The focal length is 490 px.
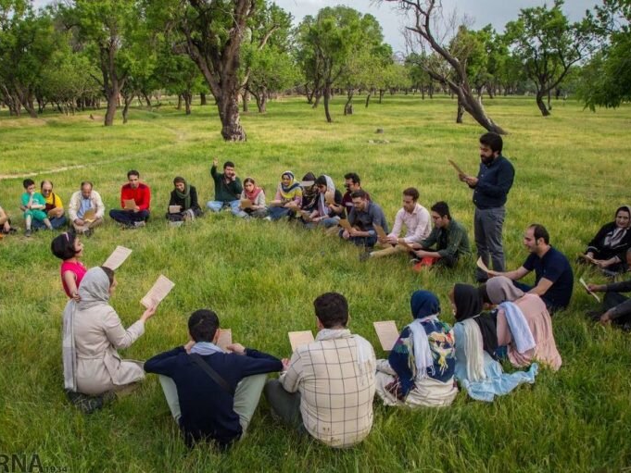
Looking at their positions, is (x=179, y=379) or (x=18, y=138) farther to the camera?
(x=18, y=138)

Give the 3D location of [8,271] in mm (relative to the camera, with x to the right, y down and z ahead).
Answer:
(-4793, 550, 7569)

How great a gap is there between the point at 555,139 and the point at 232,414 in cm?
2549

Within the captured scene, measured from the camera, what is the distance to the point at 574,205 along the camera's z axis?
1120 centimetres

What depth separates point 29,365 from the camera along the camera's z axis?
4.77 m

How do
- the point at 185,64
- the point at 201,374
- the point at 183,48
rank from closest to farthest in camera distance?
1. the point at 201,374
2. the point at 183,48
3. the point at 185,64

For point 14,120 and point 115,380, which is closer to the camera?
point 115,380

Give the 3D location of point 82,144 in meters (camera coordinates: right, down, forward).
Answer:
(-12.09, -4.77, 25.23)

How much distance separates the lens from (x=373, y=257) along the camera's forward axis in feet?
25.9

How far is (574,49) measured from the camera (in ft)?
161

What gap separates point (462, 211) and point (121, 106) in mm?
66779

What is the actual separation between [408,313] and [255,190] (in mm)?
6000

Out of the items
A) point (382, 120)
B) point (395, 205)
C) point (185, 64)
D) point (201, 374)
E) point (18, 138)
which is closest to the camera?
point (201, 374)

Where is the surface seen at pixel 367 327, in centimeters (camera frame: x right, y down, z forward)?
(60, 105, 565)

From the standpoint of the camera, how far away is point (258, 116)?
47.7 meters

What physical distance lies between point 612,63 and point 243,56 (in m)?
24.8

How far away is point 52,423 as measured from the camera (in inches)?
150

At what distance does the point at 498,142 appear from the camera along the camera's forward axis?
6.51m

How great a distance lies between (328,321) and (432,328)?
94 cm

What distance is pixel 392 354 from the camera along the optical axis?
4.24 m

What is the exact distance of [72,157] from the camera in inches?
808

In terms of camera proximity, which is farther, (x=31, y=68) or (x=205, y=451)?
(x=31, y=68)

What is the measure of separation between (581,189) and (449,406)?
11416 mm
